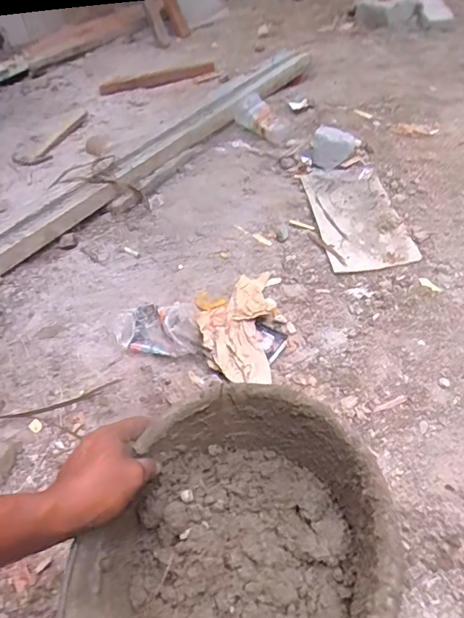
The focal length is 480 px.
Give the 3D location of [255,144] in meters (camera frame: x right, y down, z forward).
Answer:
(0.069, -0.484, 1.404)

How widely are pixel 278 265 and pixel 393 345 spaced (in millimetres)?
286

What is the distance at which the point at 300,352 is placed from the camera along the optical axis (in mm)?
808

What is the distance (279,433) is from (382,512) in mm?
149

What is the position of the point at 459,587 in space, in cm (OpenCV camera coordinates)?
(26.0, 31.8, 54.7)

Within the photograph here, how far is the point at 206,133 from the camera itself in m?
1.43

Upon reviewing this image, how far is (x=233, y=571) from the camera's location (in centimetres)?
46.2

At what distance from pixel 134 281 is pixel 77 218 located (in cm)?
30.2

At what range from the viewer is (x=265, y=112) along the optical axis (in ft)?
4.75

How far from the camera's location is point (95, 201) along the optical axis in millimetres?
1181

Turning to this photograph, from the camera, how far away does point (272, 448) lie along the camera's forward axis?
558 mm

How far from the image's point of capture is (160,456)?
515mm

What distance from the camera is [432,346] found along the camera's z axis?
31.84 inches

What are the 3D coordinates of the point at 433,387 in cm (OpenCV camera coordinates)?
(31.2, 12.3, 74.2)

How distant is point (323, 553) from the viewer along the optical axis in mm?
460

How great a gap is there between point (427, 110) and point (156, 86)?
3.631 feet

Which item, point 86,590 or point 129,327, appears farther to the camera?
point 129,327

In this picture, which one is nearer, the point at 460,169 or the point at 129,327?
the point at 129,327

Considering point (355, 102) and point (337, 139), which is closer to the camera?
point (337, 139)

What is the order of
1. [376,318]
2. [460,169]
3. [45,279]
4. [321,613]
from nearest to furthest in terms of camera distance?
[321,613]
[376,318]
[45,279]
[460,169]

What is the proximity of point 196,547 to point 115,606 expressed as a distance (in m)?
0.09

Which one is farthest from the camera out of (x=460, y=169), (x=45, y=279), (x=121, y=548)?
(x=460, y=169)

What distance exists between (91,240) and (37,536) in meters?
0.81
